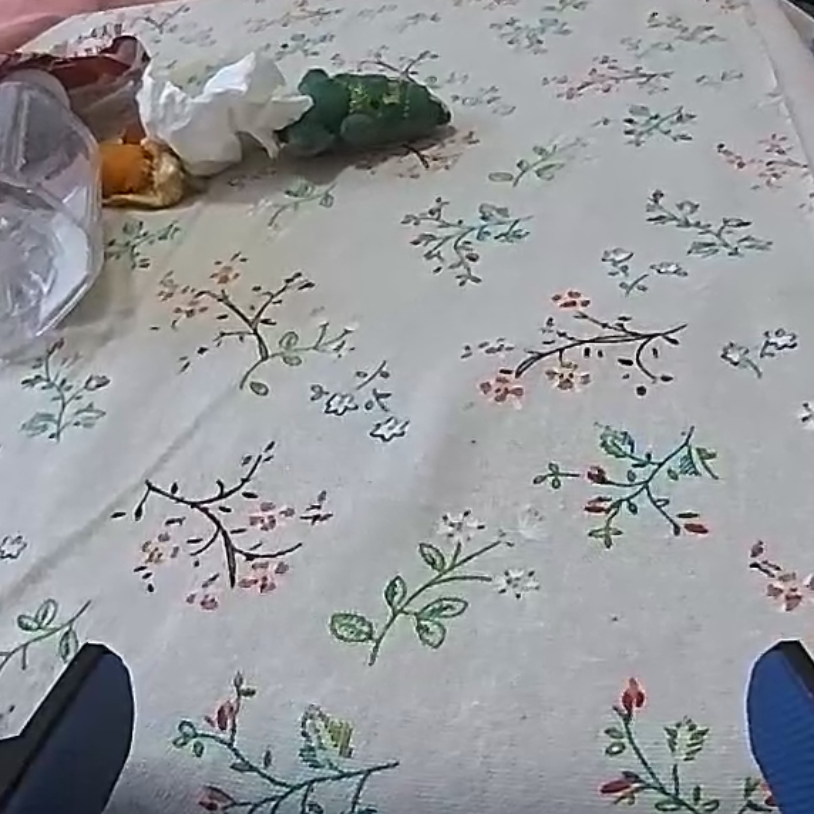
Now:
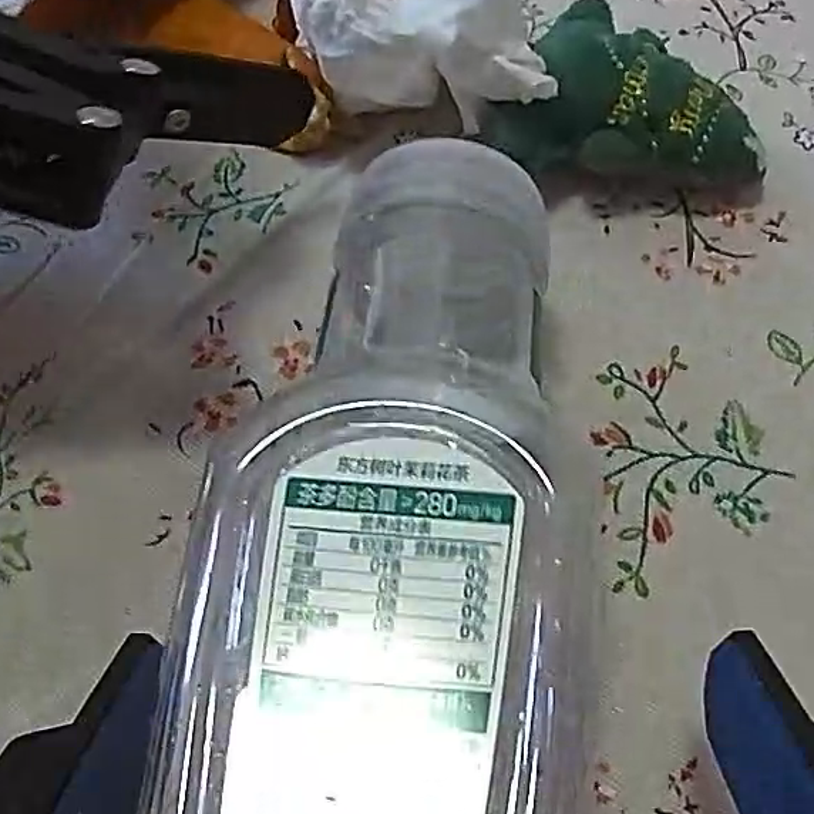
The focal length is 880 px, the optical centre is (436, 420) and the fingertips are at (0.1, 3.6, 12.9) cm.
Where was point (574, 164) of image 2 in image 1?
[339, 143]
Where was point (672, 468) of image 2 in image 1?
[464, 237]
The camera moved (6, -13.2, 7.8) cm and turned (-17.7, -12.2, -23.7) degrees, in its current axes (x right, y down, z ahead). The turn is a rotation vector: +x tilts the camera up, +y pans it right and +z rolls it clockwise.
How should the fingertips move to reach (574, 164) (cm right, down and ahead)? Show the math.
In image 1: (339, 143)
Lens distortion: small
Corrected for the turn = (339, 143) rotated by (17.7, 12.2, 23.7) degrees = (728, -177)
Shift in y = -177 - 164 = -341 px
Pixels from centre = -177 - 420 = -597 px
Depth = (focal length * move down - pixels from centre * move ahead) / shift = (880 * (-13.2) - (-597) * 7.8) / (-341) = (-11616 - (-4656.6)) / (-341) = -6959.4 / (-341) = 20.4 cm
Right of the camera ~ 3.3 cm
Down from the camera ~ -6.2 cm
Offset = (right, down, depth) - fingertips = (3.3, -6.2, 20.4) - (0.1, 3.6, 12.9) = (3.2, -9.8, 7.5) cm
Between the fingers? no
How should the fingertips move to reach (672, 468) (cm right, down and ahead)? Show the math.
In image 1: (464, 237)
Lens distortion: small
Corrected for the turn = (464, 237) rotated by (17.7, 12.2, 23.7) degrees = (814, -9)
Shift in y = -9 - 468 = -477 px
Pixels from centre = -9 - 420 = -429 px
Depth = (focal length * move down - pixels from centre * move ahead) / shift = (880 * (-13.2) - (-429) * 7.8) / (-477) = (-11616 - (-3346.2)) / (-477) = -8269.8 / (-477) = 17.3 cm
Right of the camera ~ 4.8 cm
Down from the camera ~ 1.0 cm
Offset = (right, down, depth) - fingertips = (4.8, 1.0, 17.3) - (0.1, 3.6, 12.9) = (4.7, -2.6, 4.4) cm
Between the fingers? no
